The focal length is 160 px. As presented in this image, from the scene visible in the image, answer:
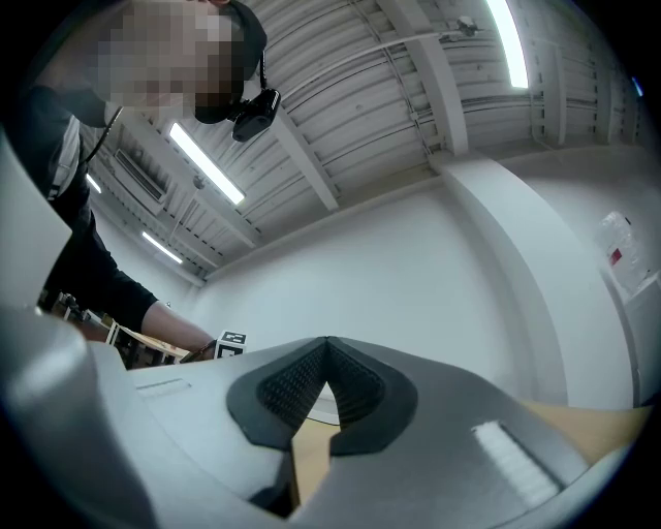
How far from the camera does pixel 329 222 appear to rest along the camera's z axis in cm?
202.9

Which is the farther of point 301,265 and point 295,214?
point 295,214

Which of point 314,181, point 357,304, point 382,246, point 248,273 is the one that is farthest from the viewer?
point 248,273

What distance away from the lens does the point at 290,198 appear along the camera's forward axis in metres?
2.18

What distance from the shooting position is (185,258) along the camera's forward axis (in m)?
3.10

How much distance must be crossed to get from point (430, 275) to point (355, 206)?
116.6 centimetres

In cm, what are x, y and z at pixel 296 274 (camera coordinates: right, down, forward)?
(-40.4, 14.5, 183.0)

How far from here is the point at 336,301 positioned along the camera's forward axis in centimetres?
136.8

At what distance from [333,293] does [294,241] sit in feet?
3.85

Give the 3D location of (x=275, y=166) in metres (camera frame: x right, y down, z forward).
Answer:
(-0.735, -1.263, 1.816)

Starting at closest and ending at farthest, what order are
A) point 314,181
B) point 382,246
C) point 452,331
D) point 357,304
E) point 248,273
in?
point 452,331
point 357,304
point 382,246
point 314,181
point 248,273

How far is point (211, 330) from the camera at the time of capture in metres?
2.16

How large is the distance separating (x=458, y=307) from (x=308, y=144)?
2151 mm

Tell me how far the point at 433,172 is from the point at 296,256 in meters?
1.99

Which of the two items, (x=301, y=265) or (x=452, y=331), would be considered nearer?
(x=452, y=331)

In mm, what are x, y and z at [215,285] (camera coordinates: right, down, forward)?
(-2561, 522, 2987)

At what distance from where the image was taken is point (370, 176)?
1834 mm

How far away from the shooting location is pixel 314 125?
141.1 centimetres

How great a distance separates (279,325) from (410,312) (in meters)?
1.26

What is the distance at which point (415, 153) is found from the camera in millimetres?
1518

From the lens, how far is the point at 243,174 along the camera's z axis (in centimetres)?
189.0

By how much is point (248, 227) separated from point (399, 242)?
7.865 feet

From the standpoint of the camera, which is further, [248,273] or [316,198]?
[248,273]
